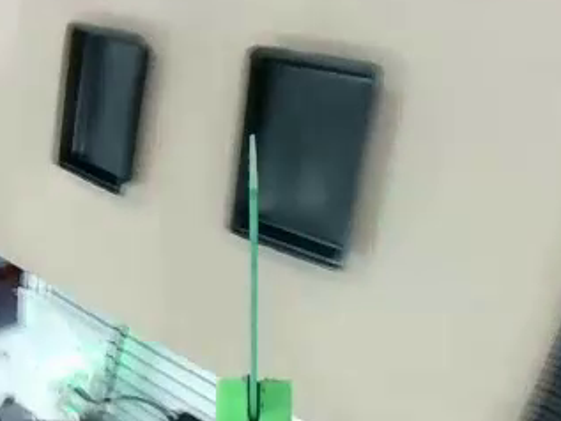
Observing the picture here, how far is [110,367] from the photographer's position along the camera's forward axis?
3.410 feet

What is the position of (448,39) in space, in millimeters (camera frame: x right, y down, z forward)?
(146, -148, 523)

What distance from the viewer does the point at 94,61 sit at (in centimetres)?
76.1

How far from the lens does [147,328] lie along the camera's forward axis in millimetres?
780

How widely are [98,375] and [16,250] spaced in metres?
0.28

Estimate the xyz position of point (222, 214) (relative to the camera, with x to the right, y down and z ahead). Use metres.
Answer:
(-0.063, 0.005, 0.687)

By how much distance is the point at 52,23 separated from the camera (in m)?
0.80

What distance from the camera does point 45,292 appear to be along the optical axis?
3.690 ft

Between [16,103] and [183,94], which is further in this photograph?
[16,103]

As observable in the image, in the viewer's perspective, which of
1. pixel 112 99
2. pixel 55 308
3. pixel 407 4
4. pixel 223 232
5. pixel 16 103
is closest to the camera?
pixel 407 4

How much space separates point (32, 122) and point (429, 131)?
1.892ft

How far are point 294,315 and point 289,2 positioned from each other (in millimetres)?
318

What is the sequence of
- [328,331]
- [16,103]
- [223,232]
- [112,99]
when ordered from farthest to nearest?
[16,103]
[112,99]
[223,232]
[328,331]

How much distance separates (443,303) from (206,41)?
14.37 inches

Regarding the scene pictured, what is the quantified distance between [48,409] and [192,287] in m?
0.50

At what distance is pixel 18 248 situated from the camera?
92.0cm

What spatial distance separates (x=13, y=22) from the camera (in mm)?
851

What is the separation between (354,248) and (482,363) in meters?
0.16

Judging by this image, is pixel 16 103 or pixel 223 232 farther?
pixel 16 103

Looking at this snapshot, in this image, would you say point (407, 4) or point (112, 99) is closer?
point (407, 4)

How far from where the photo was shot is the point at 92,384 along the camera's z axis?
3.500 feet

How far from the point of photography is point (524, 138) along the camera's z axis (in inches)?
19.65

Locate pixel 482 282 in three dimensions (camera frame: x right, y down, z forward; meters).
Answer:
(0.178, 0.061, 0.536)
